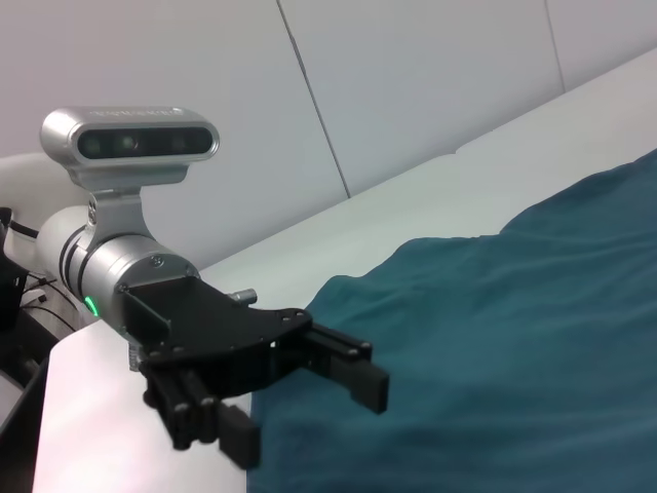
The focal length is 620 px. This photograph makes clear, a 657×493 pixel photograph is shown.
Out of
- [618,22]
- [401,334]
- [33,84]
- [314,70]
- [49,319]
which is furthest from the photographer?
[49,319]

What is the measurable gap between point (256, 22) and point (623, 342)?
2.023 feet

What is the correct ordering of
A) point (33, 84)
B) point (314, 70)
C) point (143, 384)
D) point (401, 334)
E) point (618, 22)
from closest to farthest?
point (401, 334) < point (143, 384) < point (33, 84) < point (314, 70) < point (618, 22)

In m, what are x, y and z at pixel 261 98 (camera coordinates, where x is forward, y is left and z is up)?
(0.846, 0.099, 0.205)

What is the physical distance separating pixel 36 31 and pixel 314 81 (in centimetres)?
34.7

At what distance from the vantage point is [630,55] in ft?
3.315

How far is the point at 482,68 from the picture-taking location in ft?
3.072

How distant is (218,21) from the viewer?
0.798m

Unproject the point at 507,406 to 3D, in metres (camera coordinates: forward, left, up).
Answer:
(0.385, -0.106, -0.097)

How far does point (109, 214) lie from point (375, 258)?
0.354m

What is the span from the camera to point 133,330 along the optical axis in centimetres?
33.7

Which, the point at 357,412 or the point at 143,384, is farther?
the point at 143,384

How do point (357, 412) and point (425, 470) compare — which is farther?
point (357, 412)

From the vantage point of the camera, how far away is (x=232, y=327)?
0.309 meters

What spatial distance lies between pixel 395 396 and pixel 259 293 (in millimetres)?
303

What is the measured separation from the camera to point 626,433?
332 millimetres

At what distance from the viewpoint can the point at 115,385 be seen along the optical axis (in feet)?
2.052

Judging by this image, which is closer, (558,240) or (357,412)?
(357,412)

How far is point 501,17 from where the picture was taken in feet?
3.024

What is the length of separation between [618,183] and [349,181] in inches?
16.07

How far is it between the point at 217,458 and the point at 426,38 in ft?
2.189

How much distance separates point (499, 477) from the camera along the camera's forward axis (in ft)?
1.110

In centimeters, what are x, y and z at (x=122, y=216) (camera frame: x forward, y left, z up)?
(37.7, 12.7, 2.0)
